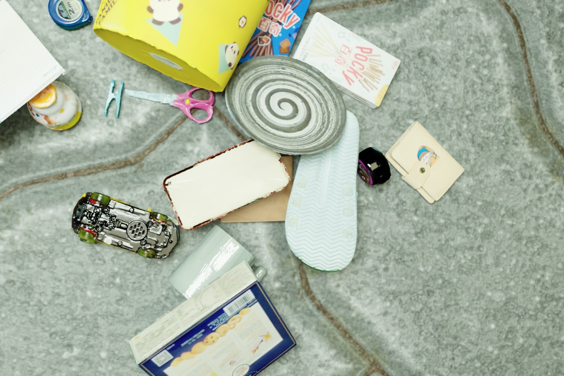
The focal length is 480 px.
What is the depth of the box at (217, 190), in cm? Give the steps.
Edge pixels: (171, 207), (280, 157)
Real size ≈ 17.0 cm
Apparent size = √((280 - 171)² + (207 - 157)²) = 120 px
Distance from the camera = focal length × real size / apparent size = 480 × 17.0 / 120 = 68.0 cm
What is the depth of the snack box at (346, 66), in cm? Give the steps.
Edge pixels: (303, 35), (389, 85)
Real size ≈ 15.7 cm
Apparent size = √((389 - 303)² + (85 - 35)²) = 99 px
Distance from the camera = focal length × real size / apparent size = 480 × 15.7 / 99 = 76.1 cm
